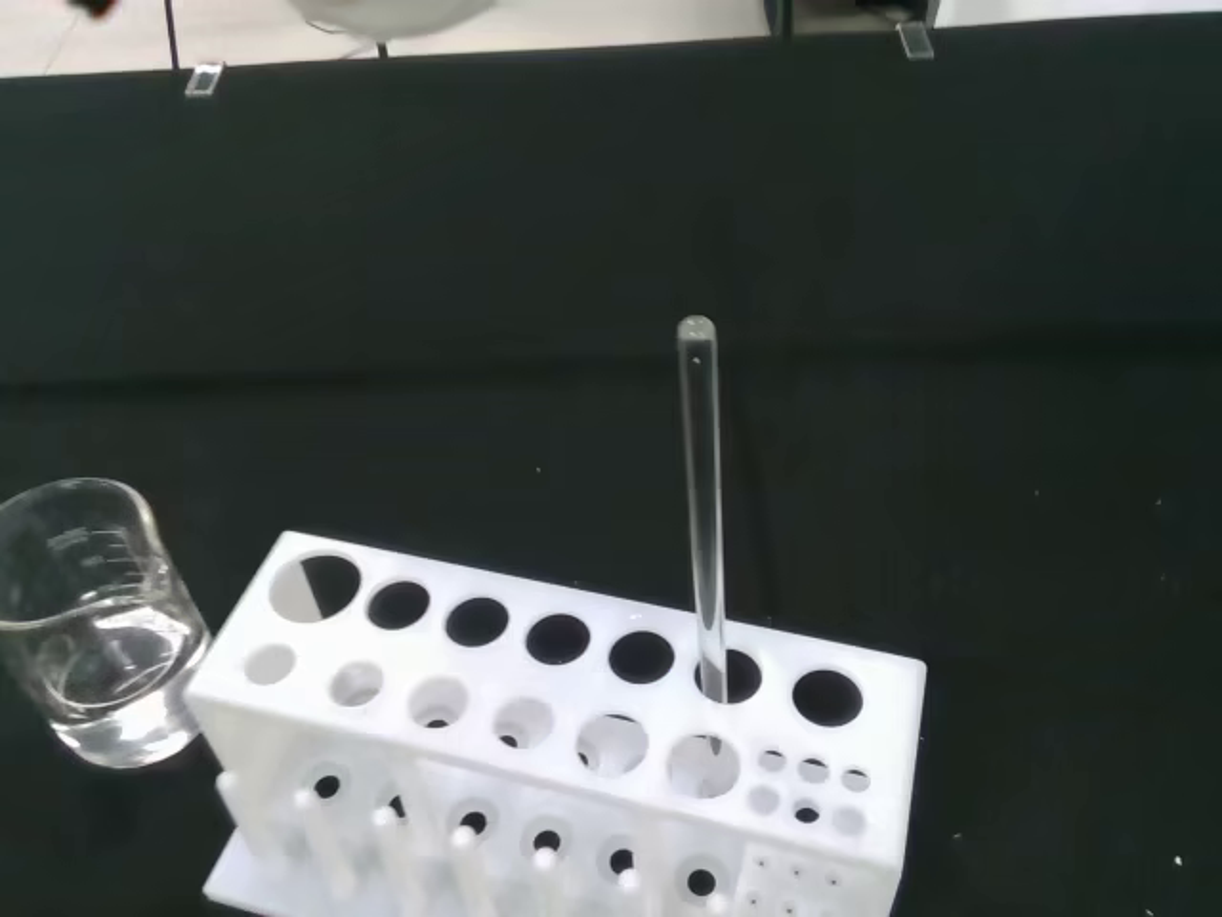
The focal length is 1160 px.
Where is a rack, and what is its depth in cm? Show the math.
Pixel: (573, 765)
Edges: (191, 713), (912, 796)
Apparent span = √((912 − 191)² + (796 − 713)²) = 726 px
Real span ≈ 22.8 cm
Depth = focal length × real span ÷ apparent span = 1160 × 22.8 ÷ 726 = 36.4 cm
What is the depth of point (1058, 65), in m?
0.78
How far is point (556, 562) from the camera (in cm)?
51.3
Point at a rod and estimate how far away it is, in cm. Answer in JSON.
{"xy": [703, 507], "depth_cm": 28.7}
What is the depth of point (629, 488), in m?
0.54
